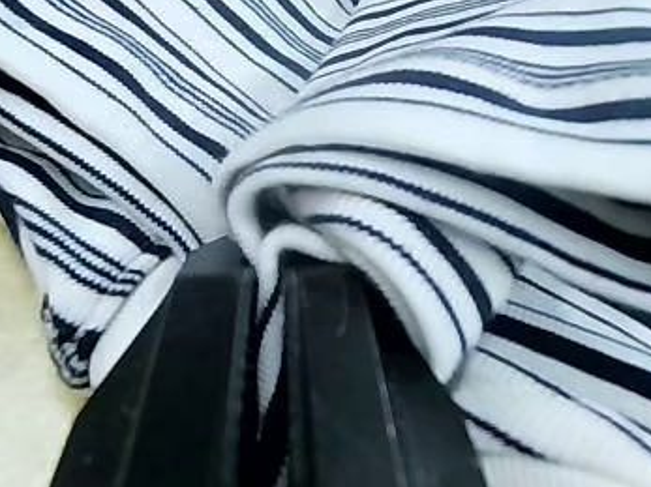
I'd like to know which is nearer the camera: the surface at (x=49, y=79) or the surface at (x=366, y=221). That's the surface at (x=366, y=221).
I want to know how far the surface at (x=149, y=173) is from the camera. Roughly 0.10m from the viewpoint.
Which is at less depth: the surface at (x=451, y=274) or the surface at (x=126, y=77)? That would be the surface at (x=451, y=274).
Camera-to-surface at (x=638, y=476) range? Close to 0.09m.
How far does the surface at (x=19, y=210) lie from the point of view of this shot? The depth is 0.10m.
